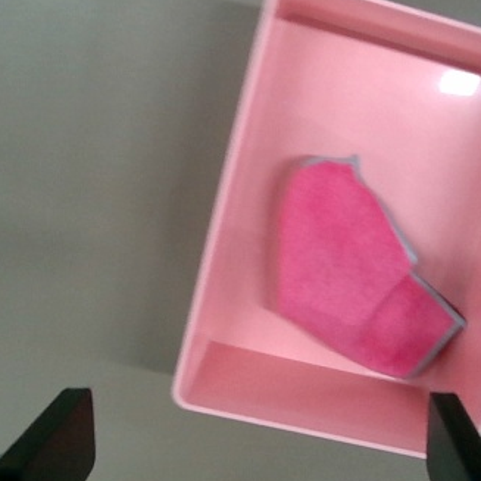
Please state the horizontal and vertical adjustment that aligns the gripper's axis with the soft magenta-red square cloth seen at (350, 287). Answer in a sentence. Move 5.6 cm right and 6.0 cm down.
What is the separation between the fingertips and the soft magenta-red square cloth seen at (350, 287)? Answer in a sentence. I'd put it at 34.9 cm.
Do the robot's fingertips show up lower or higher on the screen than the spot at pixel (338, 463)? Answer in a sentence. In the frame, the robot's fingertips appear higher than the spot at pixel (338, 463).
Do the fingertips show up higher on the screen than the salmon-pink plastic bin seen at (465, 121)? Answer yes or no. No.
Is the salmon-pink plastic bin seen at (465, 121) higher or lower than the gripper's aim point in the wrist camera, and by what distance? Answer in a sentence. It's 8.7 cm up.
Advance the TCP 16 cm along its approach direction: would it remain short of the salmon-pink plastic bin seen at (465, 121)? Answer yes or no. yes
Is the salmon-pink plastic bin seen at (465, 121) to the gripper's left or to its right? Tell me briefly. Confirmed: right.
